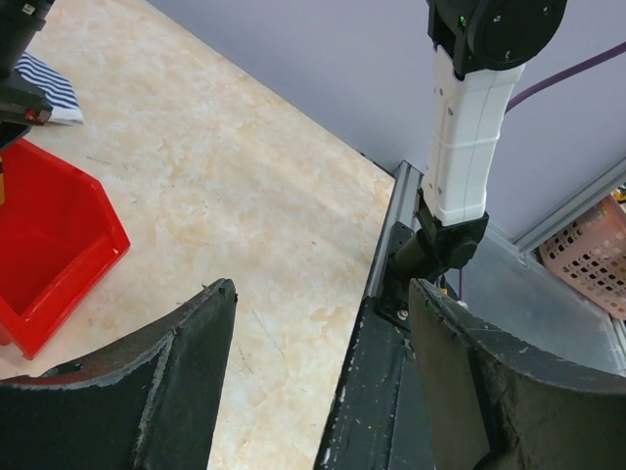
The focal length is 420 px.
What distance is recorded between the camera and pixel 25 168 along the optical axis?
1.066 feet

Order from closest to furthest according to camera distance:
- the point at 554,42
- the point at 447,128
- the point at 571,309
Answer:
the point at 447,128 → the point at 554,42 → the point at 571,309

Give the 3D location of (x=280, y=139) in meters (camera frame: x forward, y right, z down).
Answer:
(0.658, -0.051, -0.148)

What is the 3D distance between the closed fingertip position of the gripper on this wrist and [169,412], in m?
0.073

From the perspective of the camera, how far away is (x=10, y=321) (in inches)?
10.41

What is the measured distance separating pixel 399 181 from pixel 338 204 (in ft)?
0.643

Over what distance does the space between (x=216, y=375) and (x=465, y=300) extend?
0.579 m

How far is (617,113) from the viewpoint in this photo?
2.246 ft

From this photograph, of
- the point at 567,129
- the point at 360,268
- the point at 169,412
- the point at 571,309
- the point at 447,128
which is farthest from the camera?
the point at 571,309

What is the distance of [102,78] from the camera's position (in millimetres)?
531

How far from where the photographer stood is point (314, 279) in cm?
50.1

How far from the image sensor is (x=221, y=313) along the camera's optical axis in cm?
12.9

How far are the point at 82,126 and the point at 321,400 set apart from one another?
0.386 meters

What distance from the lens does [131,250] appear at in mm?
401

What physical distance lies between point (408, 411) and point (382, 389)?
0.113 ft

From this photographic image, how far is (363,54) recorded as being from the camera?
0.732m

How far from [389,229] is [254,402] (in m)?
0.364

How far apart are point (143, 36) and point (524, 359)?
71.6cm

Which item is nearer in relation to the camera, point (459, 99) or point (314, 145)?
point (459, 99)

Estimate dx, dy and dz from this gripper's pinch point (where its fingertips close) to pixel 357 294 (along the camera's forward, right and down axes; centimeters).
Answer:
(37.7, 5.3, 5.4)

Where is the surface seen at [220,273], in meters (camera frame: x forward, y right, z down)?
(0.437, -0.095, 0.040)

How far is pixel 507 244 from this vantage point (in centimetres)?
83.7

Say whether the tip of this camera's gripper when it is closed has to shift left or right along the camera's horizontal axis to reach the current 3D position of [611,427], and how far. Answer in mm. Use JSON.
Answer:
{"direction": "right", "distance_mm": 32}

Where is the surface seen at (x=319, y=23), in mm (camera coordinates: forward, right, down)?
(720, 11, -363)

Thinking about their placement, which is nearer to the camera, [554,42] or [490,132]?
[490,132]

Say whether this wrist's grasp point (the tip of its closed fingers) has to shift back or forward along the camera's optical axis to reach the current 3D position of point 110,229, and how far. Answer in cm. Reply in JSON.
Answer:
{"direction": "forward", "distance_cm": 18.7}

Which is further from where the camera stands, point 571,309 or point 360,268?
point 571,309
